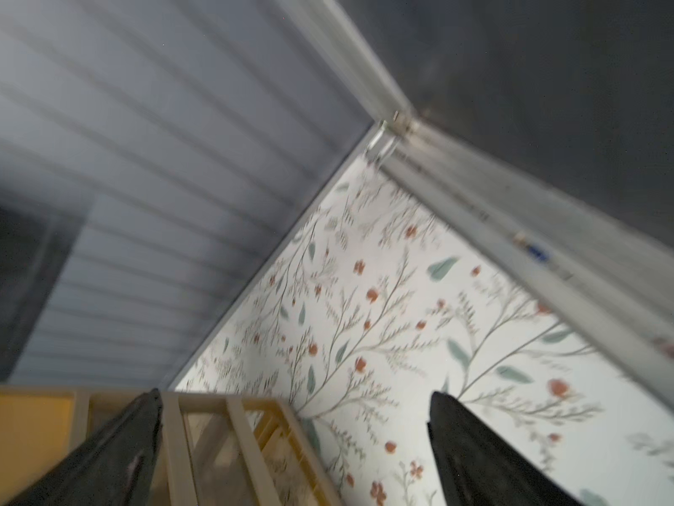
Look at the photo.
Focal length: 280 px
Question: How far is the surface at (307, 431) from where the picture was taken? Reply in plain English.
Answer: Looks like 0.341 metres.

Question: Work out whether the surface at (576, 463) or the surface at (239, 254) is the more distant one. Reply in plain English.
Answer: The surface at (239, 254), it's more distant.

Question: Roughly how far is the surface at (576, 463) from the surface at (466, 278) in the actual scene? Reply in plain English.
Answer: Somewhere around 0.134 metres.

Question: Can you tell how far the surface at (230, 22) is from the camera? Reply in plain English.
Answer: I'd estimate 0.301 metres.

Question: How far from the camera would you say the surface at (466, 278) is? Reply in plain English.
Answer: It's about 0.285 metres away.

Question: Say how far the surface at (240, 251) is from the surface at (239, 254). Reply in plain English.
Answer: Roughly 0.008 metres.

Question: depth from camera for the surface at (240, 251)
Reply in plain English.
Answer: Maybe 0.492 metres.

